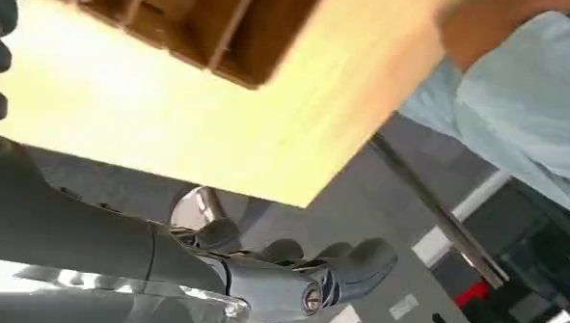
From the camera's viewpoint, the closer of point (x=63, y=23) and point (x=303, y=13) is point (x=303, y=13).
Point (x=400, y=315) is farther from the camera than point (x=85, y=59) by 0.629 metres.
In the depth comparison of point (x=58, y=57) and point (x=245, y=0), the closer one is point (x=245, y=0).
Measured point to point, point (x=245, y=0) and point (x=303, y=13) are 0.034 metres apart.
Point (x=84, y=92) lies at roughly 0.340 metres from the camera.
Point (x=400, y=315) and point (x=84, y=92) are 0.843 metres apart.
